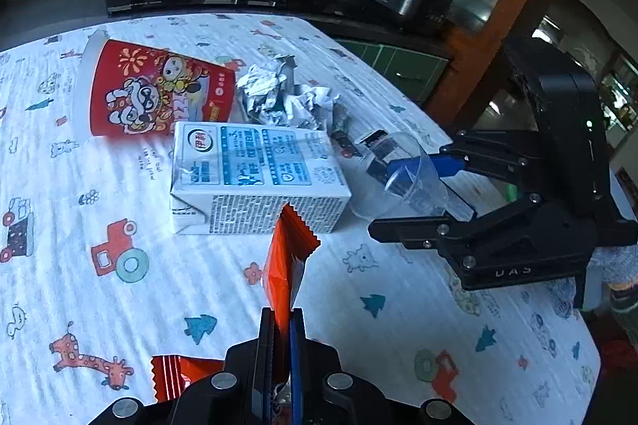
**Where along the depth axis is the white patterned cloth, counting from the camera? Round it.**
About 19 cm.

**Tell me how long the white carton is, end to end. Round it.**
About 10 cm.

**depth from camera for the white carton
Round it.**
About 18 cm.

